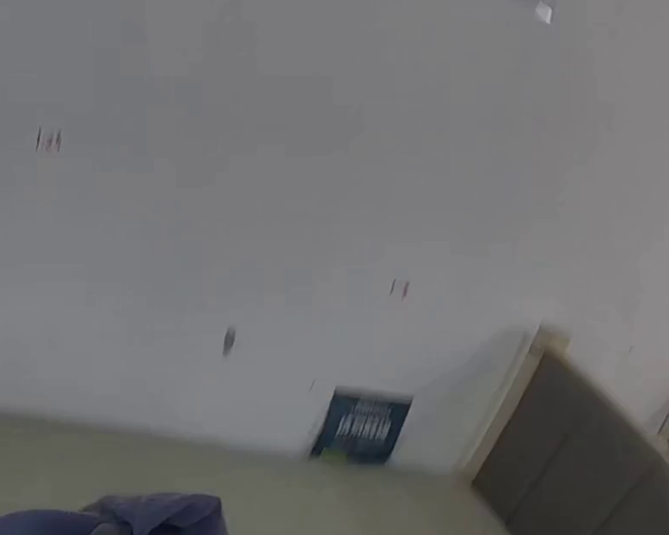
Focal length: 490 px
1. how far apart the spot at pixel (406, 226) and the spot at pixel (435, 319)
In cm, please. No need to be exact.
19 centimetres
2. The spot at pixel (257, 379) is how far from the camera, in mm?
Somewhere near 854 millimetres.
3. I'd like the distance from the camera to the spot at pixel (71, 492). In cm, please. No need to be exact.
Close to 54 centimetres.
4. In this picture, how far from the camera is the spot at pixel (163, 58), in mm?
Approximately 642 millimetres.
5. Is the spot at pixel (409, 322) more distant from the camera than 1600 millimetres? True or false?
false
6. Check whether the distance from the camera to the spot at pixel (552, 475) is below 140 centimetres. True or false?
true
